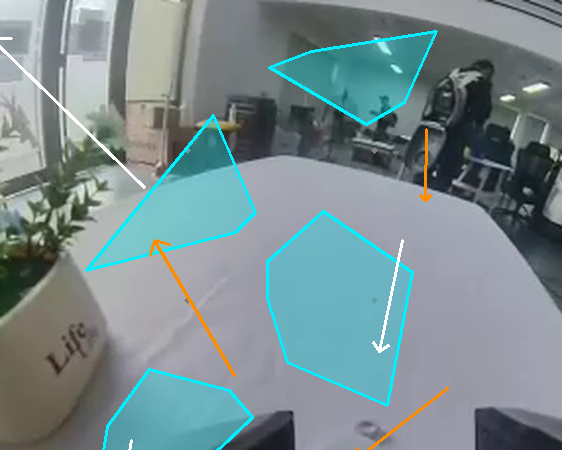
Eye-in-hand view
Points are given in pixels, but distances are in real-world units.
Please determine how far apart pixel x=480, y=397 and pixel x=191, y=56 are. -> 5.01 m
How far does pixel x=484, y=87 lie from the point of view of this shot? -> 2.06 m
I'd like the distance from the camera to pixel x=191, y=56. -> 4.22 m
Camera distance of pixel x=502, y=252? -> 0.44 m
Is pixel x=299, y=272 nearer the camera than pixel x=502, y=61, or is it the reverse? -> pixel x=299, y=272
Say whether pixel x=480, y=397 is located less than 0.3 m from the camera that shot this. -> yes
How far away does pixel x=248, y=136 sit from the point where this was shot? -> 4.62 m
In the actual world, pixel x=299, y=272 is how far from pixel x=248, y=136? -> 4.53 m
